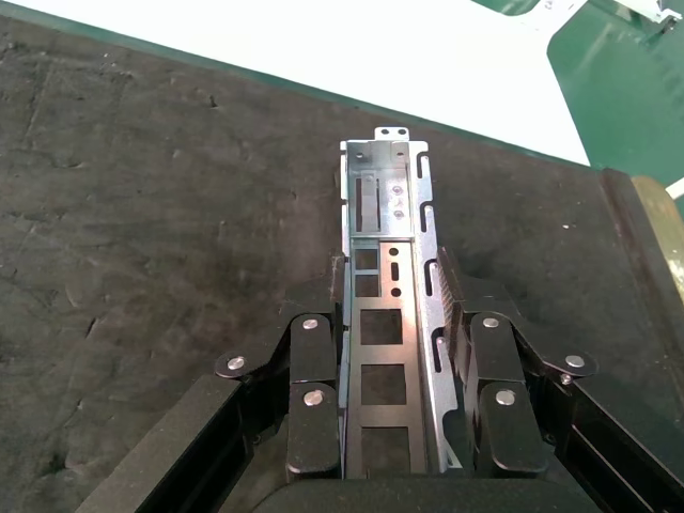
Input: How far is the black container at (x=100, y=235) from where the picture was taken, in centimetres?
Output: It's about 16.2 centimetres away.
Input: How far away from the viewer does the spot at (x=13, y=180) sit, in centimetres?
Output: 15.8 centimetres from the camera.
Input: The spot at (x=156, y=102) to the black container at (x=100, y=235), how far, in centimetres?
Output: 6.4 centimetres or so.
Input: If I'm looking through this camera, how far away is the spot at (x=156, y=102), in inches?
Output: It's roughly 7.6 inches from the lens.
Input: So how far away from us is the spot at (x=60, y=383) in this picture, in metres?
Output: Estimated at 0.139 metres.
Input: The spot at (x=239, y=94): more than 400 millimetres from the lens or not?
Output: No
